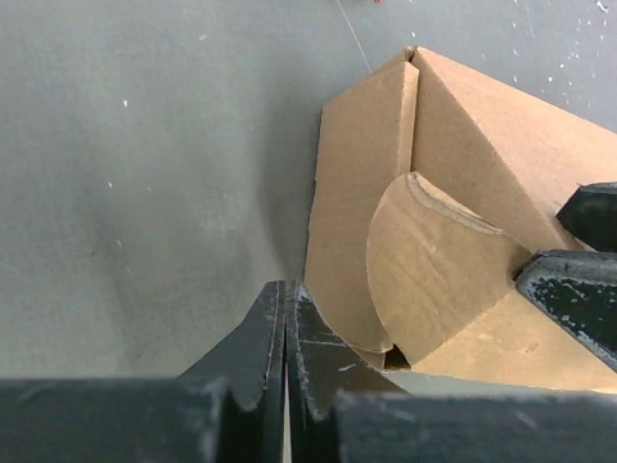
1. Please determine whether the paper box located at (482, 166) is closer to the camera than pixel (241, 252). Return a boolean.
True
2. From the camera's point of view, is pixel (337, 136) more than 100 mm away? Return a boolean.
True
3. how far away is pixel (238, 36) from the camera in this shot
Maybe 185 mm.
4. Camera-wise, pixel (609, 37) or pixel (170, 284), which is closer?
Pixel (170, 284) is in front.
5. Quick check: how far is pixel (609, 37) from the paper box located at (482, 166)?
Estimated: 259 mm.
